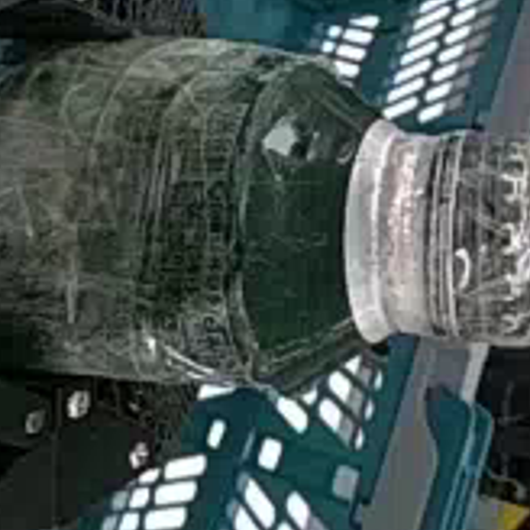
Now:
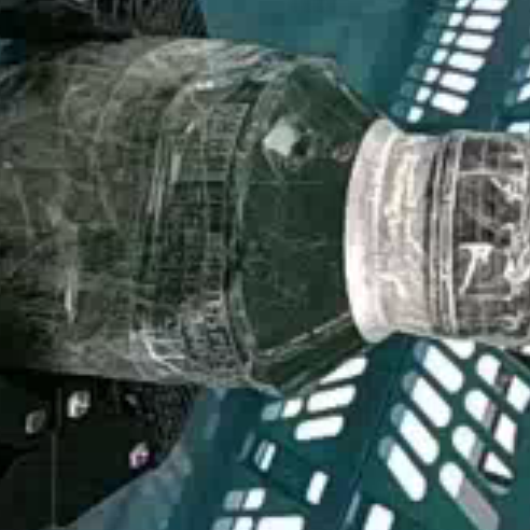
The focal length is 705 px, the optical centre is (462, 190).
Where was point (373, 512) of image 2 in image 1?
[265, 444]
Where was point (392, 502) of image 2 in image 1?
[280, 434]
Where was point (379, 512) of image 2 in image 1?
[270, 443]
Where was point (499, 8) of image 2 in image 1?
[365, 41]
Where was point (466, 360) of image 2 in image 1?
hidden
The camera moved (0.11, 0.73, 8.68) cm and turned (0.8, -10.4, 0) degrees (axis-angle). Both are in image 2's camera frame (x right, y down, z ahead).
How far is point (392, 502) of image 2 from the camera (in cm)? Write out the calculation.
Same point in image 1: (280, 434)
Lens distortion: small
Corrected for the turn = (280, 434) rotated by (-0.8, 10.4, 0) degrees = (411, 438)
Parallax in y = 438 − 502 = -64 px
Pixels from centre = 438 − 190 = 248 px
Depth = (focal length × move down − pixels from centre × move ahead) ÷ parallax = (705 × 0.73 − 248 × 8.68) ÷ (-64) = (514.65 − 2152.64) ÷ (-64) = -1637.99 ÷ (-64) = 25.6 cm
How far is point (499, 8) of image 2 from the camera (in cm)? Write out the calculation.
Same point in image 1: (365, 41)
Lens distortion: small
Corrected for the turn = (365, 41) rotated by (-0.8, 10.4, 0) degrees = (494, 52)
Parallax in y = 52 − 8 = 44 px
Pixels from centre = 52 − 190 = -138 px
Depth = (focal length × move down − pixels from centre × move ahead) ÷ parallax = (705 × 0.73 − (-138) × 8.68) ÷ 44 = (514.65 − (-1197.84)) ÷ 44 = 1712.49 ÷ 44 = 38.9 cm
